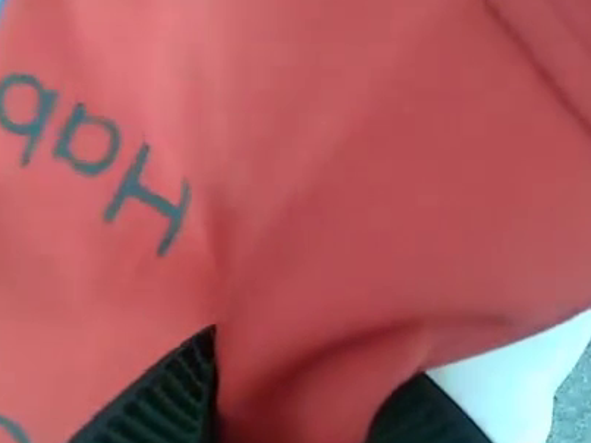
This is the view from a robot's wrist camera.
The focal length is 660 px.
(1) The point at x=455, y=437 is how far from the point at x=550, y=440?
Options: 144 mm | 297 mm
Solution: 144 mm
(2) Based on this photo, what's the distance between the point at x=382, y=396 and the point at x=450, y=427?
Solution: 12 mm
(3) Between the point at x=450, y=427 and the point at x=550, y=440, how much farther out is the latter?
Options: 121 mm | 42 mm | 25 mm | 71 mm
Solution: 121 mm
